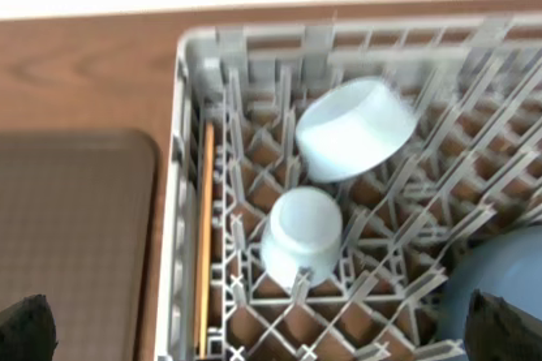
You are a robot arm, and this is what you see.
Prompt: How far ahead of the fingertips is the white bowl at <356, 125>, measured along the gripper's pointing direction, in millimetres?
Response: 280 millimetres

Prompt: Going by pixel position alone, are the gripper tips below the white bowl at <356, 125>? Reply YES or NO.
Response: YES

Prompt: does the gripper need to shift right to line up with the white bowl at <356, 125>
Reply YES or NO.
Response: YES

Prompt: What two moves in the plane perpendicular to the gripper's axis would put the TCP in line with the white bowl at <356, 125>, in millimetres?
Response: right: 90 millimetres, then down: 42 millimetres

